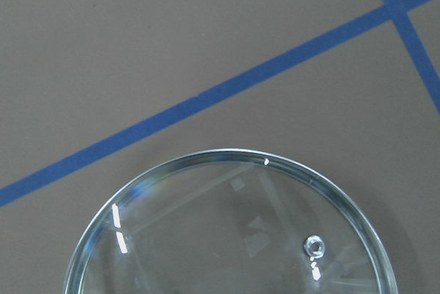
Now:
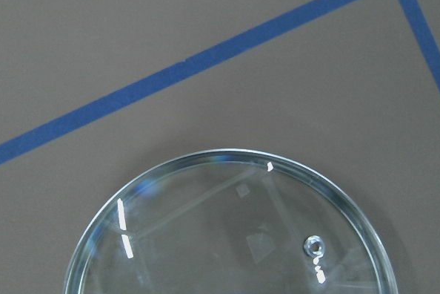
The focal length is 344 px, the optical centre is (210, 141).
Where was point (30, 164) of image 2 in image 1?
[56, 194]
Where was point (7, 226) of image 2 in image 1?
[33, 252]
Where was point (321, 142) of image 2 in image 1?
[328, 170]
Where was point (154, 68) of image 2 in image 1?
[169, 103]
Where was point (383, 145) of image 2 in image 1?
[388, 172]
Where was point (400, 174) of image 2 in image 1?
[406, 199]
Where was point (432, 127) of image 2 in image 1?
[436, 154]
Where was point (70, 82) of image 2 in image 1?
[92, 117]
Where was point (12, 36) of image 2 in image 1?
[40, 77]
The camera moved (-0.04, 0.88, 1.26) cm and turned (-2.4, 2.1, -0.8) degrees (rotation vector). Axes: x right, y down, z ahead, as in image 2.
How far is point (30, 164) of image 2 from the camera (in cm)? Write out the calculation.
Same point in image 1: (56, 194)
Lens distortion: small
With the camera's turn undone = (56, 194) rotated by (2.4, -2.1, 0.8) degrees = (41, 178)
Parallax in y = 178 − 164 = 14 px
Pixels from centre = 178 − 141 = 37 px
Depth = (focal length × move down − pixels from centre × move ahead) / parallax = (344 × 0.88 − 37 × 1.26) / 14 = (302.72 − 46.62) / 14 = 256.1 / 14 = 18.3 cm
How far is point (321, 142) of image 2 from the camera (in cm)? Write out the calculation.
Same point in image 1: (328, 170)
Lens distortion: small
With the camera's turn undone = (328, 170) rotated by (2.4, -2.1, 0.8) degrees = (313, 157)
Parallax in y = 157 − 142 = 15 px
Pixels from centre = 157 − 141 = 16 px
Depth = (focal length × move down − pixels from centre × move ahead) / parallax = (344 × 0.88 − 16 × 1.26) / 15 = (302.72 − 20.16) / 15 = 282.56 / 15 = 18.8 cm
